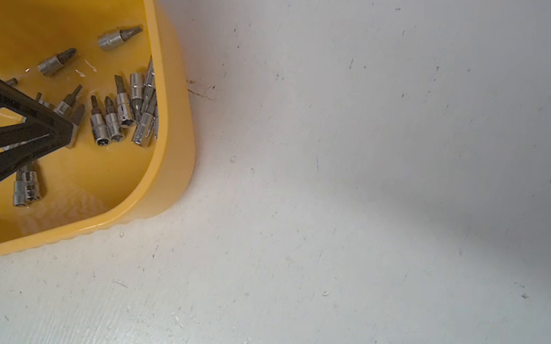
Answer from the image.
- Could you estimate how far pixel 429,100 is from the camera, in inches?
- 9.1 in.
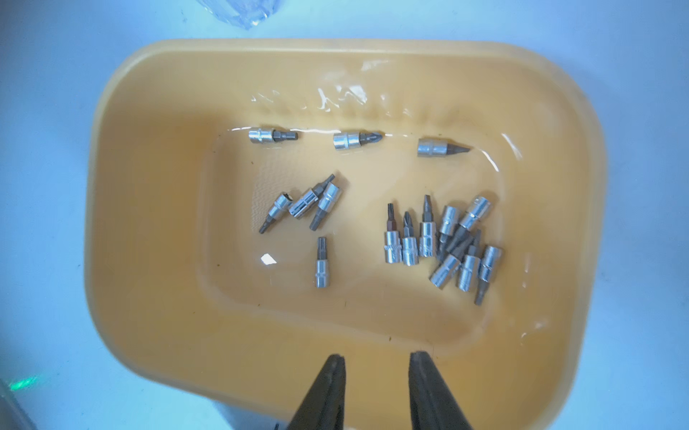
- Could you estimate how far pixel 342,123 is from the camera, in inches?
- 6.6 in.
